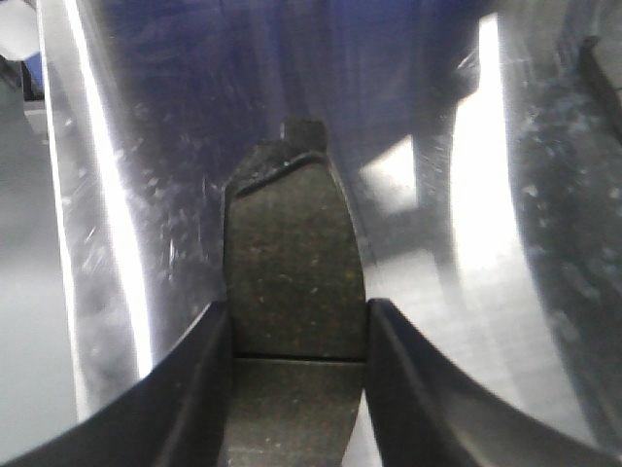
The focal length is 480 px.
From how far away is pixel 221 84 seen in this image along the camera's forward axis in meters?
0.365

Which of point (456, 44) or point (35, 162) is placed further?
point (35, 162)

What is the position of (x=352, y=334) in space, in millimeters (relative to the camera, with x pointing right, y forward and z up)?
(12, 115, -29)

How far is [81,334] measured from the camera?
0.969ft

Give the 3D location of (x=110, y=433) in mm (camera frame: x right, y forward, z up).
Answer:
(-26, 67, -30)

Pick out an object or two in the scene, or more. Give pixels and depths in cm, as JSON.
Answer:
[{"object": "steel counter", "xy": [147, 146], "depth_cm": 34.2}]

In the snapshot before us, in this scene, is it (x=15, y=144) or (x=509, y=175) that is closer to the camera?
(x=509, y=175)

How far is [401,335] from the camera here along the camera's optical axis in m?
0.097

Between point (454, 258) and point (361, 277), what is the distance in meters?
0.241

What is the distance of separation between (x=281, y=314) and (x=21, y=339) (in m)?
1.104

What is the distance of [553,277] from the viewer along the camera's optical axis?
1.110ft

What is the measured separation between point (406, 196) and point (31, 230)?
39.80 inches

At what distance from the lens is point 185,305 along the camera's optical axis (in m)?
0.307

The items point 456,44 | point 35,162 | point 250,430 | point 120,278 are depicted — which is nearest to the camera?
point 250,430

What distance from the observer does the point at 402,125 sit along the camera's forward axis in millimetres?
368

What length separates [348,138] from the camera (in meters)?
0.359

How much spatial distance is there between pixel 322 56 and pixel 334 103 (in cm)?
4.3

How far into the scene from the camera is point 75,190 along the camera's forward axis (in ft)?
1.069
